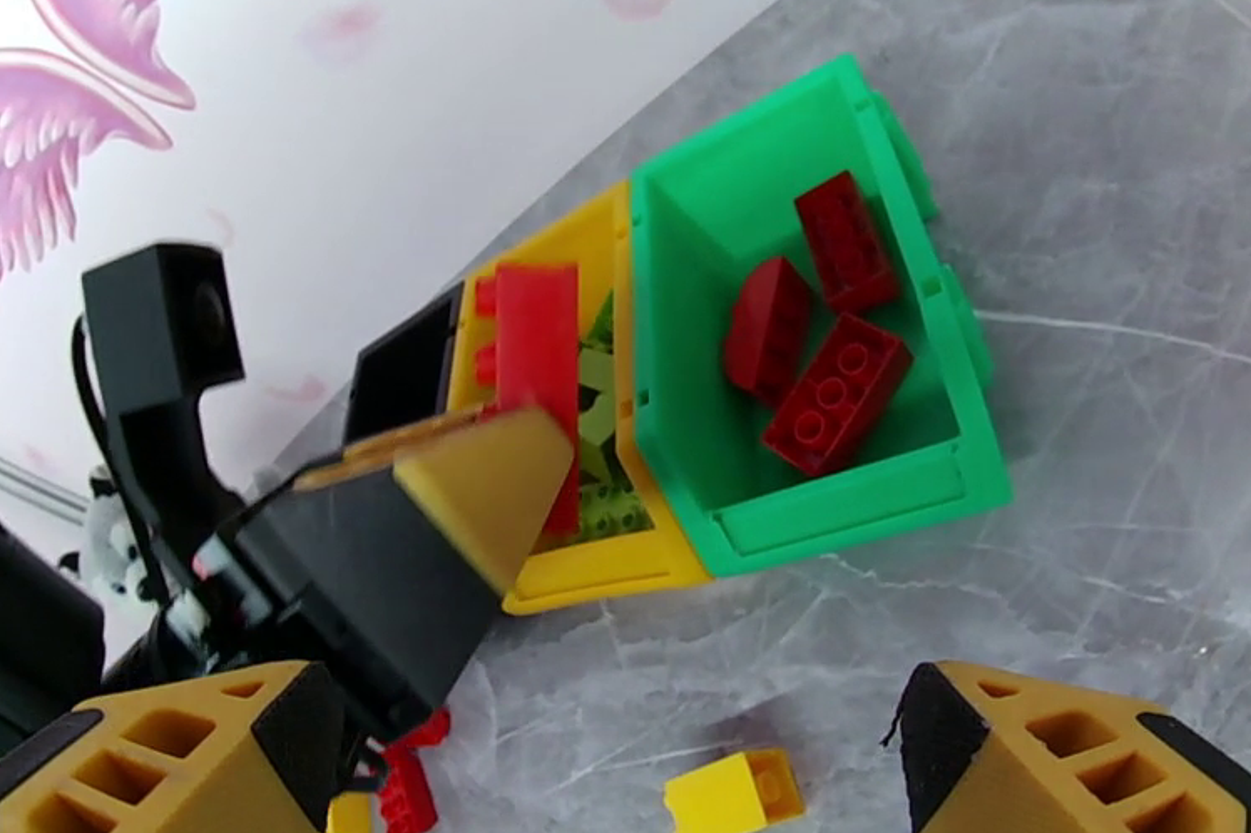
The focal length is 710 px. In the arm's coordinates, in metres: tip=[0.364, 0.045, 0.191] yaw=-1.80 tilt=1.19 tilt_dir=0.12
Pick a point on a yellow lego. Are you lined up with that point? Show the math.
Yellow lego: at (738, 798)
Where the gripper would land if lowered vertically: (953, 709)
Offset right in the image ≈ -0.074 m
Offset up in the image ≈ -0.023 m
Image right, in the arm's axes = (cos(yaw), sin(yaw)) = (cos(-1.80), sin(-1.80)) = (-0.227, -0.974)
Image up, in the arm's axes = (-sin(yaw), cos(yaw)) = (0.974, -0.227)
Move = offset right × image right + offset up × image up = -0.074 × (-0.227, -0.974) + (-0.023) × (0.974, -0.227) = (-0.006, 0.077) m
New position = tip + move = (0.364, 0.045) + (-0.006, 0.077) = (0.358, 0.122) m
Length of the move = √((-0.006)² + 0.077²) = 0.077 m
Lined up (within 0.02 m)? 0.077 ≥ 0.02, so no
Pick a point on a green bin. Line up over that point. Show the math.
Green bin: at (847, 509)
Where the gripper would land if lowered vertically: (953, 709)
Offset right in the image ≈ -0.017 m
Offset up in the image ≈ 0.075 m
Image right, in the arm's axes = (cos(yaw), sin(yaw)) = (cos(-1.80), sin(-1.80)) = (-0.227, -0.974)
Image up, in the arm's axes = (-sin(yaw), cos(yaw)) = (0.974, -0.227)
Move = offset right × image right + offset up × image up = -0.017 × (-0.227, -0.974) + 0.075 × (0.974, -0.227) = (0.077, 0.000) m
New position = tip + move = (0.364, 0.045) + (0.077, 0.000) = (0.441, 0.045) m
Length of the move = √(0.077² + 0.000²) = 0.077 m
Lined up already (within 0.02 m)? 0.077 ≥ 0.02, so no
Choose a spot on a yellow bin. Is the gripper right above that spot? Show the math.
Yellow bin: at (596, 567)
Where the gripper would land if lowered vertically: (953, 709)
Offset right in the image ≈ -0.132 m
Offset up in the image ≈ 0.079 m
Image right, in the arm's axes = (cos(yaw), sin(yaw)) = (cos(-1.80), sin(-1.80)) = (-0.227, -0.974)
Image up, in the arm's axes = (-sin(yaw), cos(yaw)) = (0.974, -0.227)
Move = offset right × image right + offset up × image up = -0.132 × (-0.227, -0.974) + 0.079 × (0.974, -0.227) = (0.107, 0.111) m
New position = tip + move = (0.364, 0.045) + (0.107, 0.111) = (0.471, 0.156) m
Length of the move = √(0.107² + 0.111²) = 0.154 m
Lined up (within 0.02 m)? 0.154 ≥ 0.02, so no
